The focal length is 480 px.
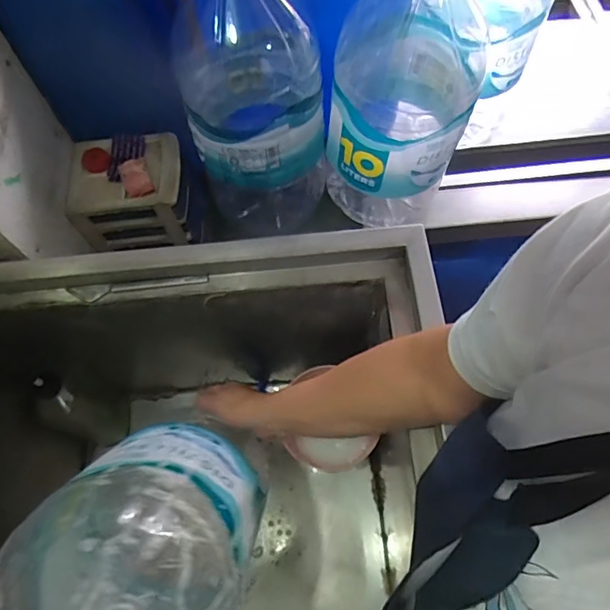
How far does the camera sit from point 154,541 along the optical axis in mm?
347

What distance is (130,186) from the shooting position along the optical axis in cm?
70.5

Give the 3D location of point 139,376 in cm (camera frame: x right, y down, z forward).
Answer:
(-29.0, 12.5, 84.9)

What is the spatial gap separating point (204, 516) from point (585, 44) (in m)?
1.25

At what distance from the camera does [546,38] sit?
105.5cm

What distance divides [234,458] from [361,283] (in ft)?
0.79

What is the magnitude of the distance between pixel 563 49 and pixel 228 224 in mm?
868

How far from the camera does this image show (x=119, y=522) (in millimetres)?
348

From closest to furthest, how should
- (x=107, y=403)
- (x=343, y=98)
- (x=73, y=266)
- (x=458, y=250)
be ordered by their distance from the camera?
(x=73, y=266) → (x=343, y=98) → (x=107, y=403) → (x=458, y=250)

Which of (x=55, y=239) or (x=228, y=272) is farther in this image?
(x=55, y=239)

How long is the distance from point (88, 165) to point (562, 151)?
0.84 m

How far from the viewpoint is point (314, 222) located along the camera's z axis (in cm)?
81.4

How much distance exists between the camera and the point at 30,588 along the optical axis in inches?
12.39

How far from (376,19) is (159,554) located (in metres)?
0.65

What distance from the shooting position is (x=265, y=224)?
85.2 centimetres

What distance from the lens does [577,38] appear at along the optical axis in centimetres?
106.7

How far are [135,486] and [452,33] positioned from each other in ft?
2.24

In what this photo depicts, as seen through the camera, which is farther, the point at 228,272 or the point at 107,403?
the point at 107,403

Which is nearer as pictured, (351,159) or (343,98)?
(343,98)

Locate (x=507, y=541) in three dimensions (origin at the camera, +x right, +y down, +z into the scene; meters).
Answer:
(0.097, 0.113, 0.231)

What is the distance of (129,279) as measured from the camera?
0.56 meters

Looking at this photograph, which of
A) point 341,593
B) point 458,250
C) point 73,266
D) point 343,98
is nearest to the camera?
point 73,266

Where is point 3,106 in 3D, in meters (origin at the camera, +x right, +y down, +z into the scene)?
(-0.357, -0.235, 0.572)
